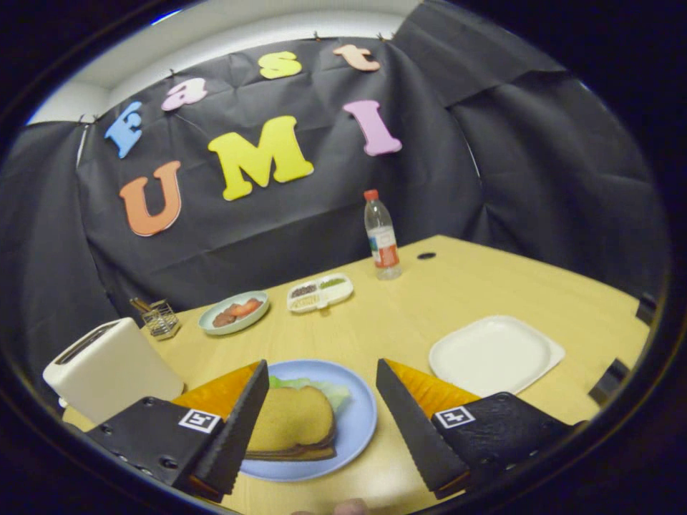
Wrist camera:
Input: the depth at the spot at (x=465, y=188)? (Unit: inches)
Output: 35.4 inches
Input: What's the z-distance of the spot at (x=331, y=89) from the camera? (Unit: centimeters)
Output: 74.6 centimeters
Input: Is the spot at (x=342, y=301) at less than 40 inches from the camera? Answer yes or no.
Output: yes
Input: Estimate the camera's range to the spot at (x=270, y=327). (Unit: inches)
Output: 17.8 inches
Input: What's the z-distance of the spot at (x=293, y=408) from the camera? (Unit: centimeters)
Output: 17.7 centimeters
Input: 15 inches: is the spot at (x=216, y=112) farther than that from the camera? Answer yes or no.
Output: yes
